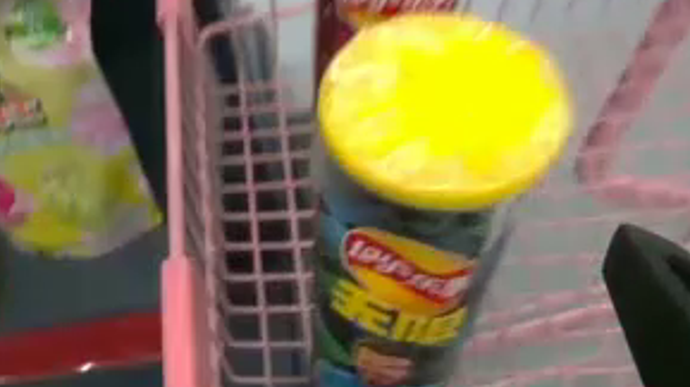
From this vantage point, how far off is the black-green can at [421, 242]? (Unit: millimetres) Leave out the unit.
223
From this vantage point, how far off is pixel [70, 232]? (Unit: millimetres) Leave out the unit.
556
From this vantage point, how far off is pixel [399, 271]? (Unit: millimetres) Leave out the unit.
238
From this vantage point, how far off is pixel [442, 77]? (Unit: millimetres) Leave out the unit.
219
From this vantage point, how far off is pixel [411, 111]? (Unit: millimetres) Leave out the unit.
213
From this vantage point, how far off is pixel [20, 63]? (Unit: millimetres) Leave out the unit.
469
